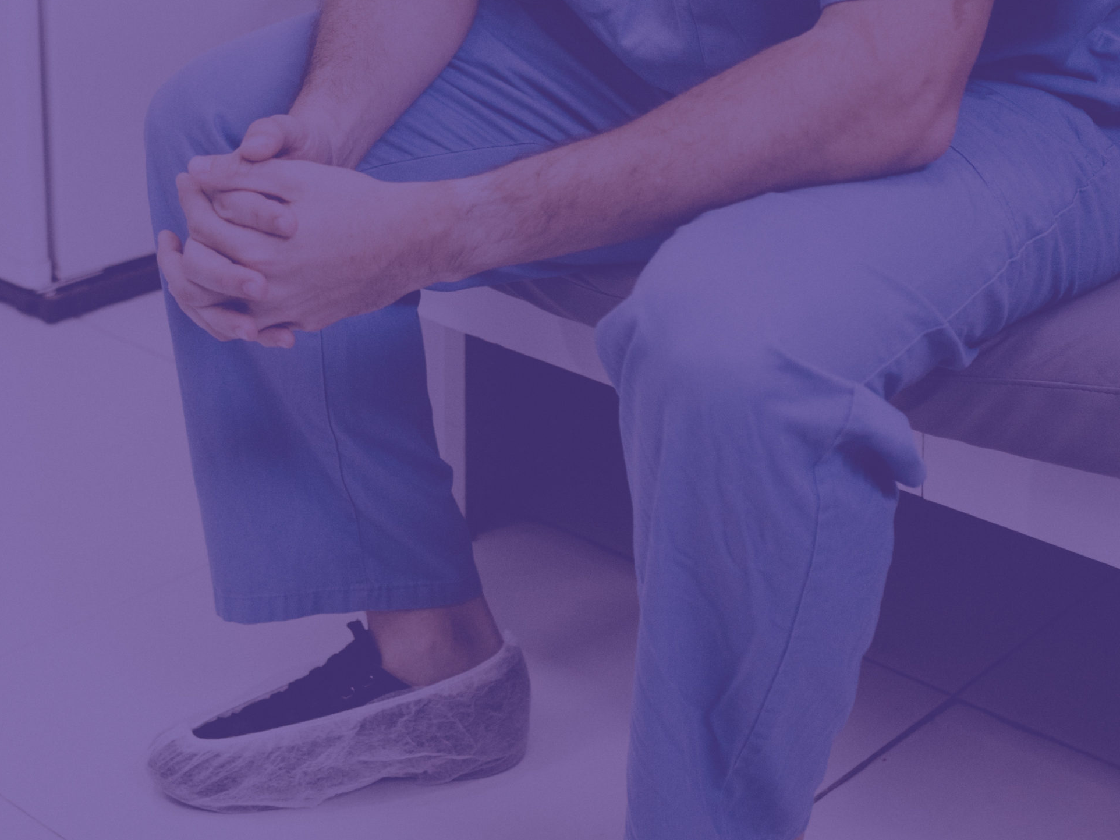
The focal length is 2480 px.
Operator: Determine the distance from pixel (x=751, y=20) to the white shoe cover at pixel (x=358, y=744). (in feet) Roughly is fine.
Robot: roughly 2 feet
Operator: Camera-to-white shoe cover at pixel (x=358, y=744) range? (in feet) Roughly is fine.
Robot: roughly 6 feet
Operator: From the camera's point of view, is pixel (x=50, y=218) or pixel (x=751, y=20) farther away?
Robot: pixel (x=50, y=218)
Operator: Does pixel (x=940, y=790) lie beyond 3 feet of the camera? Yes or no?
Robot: yes
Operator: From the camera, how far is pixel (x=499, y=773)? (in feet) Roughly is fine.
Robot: roughly 6 feet
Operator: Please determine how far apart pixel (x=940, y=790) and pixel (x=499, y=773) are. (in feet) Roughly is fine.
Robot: roughly 1 foot
